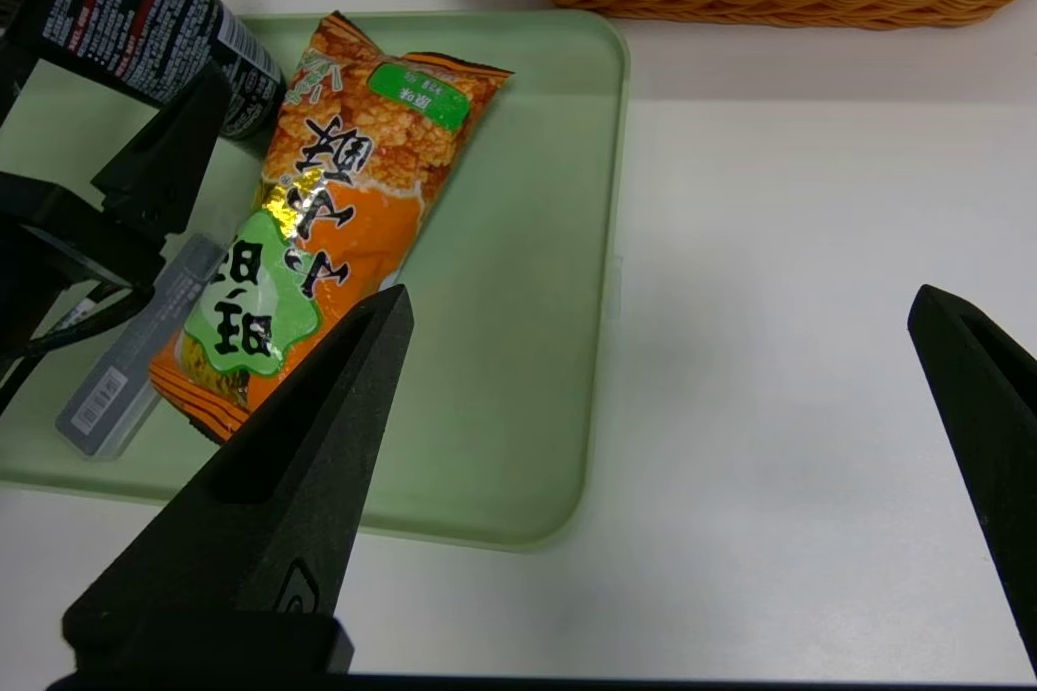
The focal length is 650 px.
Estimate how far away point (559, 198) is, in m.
0.326
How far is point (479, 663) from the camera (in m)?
0.288
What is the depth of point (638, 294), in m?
0.311
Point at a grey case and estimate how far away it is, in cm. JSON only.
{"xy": [132, 355], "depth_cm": 32.7}
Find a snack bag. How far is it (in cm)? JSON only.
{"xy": [327, 222], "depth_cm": 27.8}
